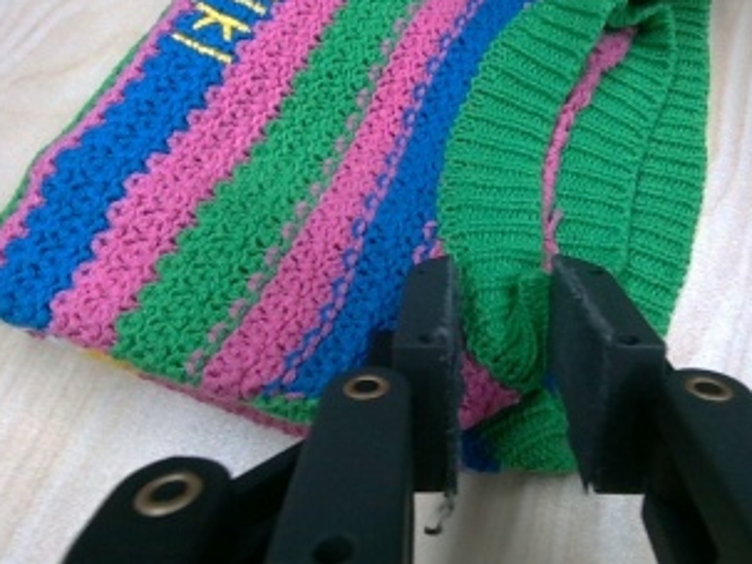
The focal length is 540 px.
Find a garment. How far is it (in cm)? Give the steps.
Position in the image: (353, 122)
Edges: (11, 202), (693, 224)
Span in the image = sqrt((693 - 11)**2 + (224 - 202)**2) = 682 px
Actual span ~ 13.0 cm
Depth = focal length * actual span / span in the image = 540 * 13.0 / 682 = 10.3 cm
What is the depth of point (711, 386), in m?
0.07
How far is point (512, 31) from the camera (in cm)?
12.9
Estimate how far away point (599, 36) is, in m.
0.13
